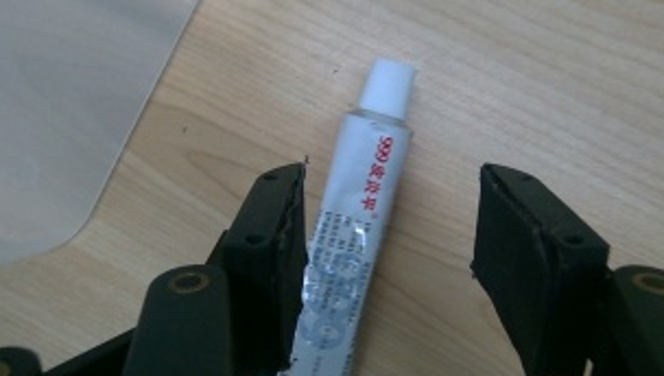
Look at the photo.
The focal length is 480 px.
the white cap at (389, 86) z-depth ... 143 millimeters
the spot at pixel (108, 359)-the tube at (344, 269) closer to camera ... The spot at pixel (108, 359)
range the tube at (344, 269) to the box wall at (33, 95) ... 122 millimeters
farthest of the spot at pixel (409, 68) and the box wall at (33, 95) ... The box wall at (33, 95)
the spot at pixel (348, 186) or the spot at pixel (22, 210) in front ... The spot at pixel (348, 186)
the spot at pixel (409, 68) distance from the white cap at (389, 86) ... 8 millimeters
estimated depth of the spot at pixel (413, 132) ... 154 millimeters
